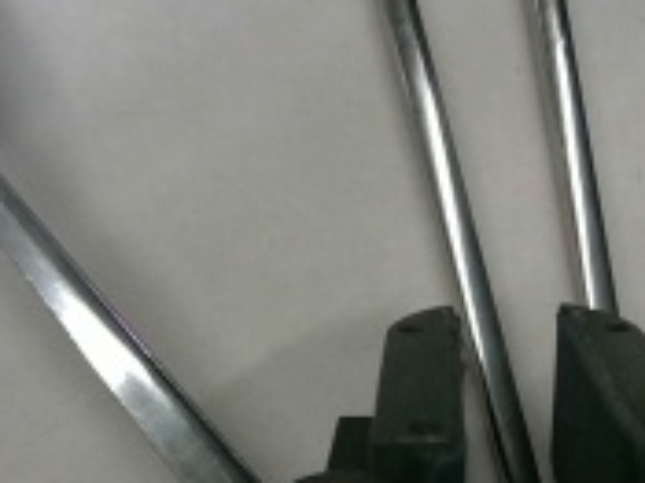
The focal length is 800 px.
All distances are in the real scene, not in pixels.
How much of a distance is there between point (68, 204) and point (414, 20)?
0.198ft

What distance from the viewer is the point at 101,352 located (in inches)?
3.98

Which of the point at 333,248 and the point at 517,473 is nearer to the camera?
the point at 517,473

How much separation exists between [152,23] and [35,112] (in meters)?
0.02

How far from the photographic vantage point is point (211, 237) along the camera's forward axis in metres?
0.12

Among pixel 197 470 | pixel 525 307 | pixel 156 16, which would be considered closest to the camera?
pixel 197 470

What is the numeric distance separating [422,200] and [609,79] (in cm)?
3.8

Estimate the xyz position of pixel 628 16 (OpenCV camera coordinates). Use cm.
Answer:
(5.1, -3.8, 13.2)

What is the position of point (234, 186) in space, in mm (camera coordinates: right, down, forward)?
(-13, -8, 124)

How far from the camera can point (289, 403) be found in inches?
4.38

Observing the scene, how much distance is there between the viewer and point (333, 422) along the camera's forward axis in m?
0.11

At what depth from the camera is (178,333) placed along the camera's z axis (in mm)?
116

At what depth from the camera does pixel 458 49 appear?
0.13 meters

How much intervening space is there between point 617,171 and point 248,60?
2.39 inches

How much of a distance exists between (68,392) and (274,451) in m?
0.03

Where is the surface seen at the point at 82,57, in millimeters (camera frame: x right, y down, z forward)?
(-36, -28, 134)

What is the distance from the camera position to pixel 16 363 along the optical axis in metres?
0.12

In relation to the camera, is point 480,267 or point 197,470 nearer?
point 197,470

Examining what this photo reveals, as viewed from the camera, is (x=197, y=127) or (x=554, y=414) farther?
(x=197, y=127)

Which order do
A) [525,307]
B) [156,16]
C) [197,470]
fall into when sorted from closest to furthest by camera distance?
[197,470] → [525,307] → [156,16]

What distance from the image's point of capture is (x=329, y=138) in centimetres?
12.6

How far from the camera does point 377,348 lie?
11.3cm

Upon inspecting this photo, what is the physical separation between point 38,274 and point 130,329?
0.02 m
